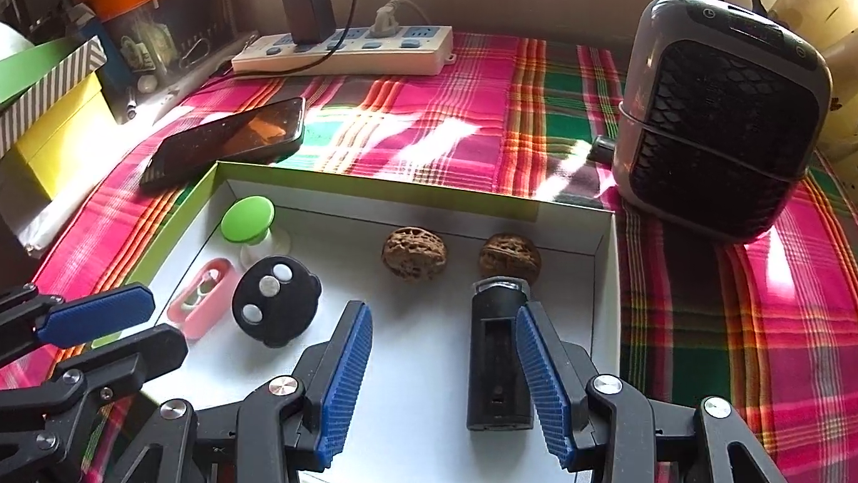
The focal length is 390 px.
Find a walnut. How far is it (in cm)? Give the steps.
Position in the image: (413, 253)
Endpoints: (385, 241), (444, 268)
Size in the image = √((444 - 385)² + (268 - 241)²) = 65 px
Actual size ≈ 3.0 cm
Distance from the camera = focal length · actual size / size in the image = 390 · 3.0 / 65 = 18.0 cm
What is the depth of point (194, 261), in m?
0.210
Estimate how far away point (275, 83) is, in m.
0.380
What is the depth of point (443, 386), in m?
0.158
